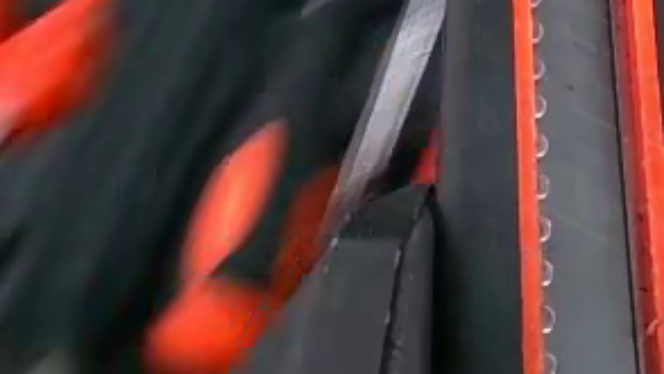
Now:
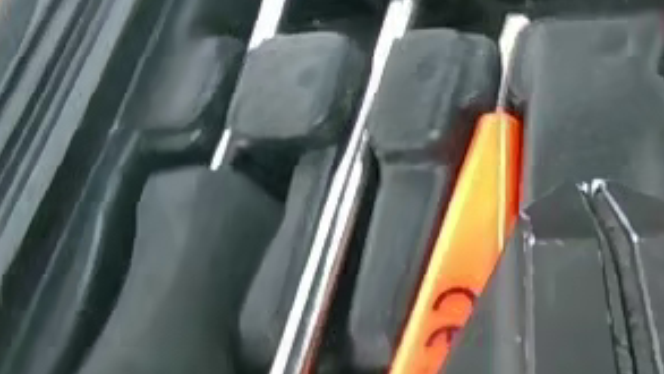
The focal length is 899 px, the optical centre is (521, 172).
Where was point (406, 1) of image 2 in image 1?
out of view
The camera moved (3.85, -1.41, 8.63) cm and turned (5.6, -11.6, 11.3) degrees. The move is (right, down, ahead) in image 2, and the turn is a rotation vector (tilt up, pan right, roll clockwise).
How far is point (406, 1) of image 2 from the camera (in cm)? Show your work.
Same point in image 1: out of view, so can't triangulate
Estimated depth ≈ 13.7 cm
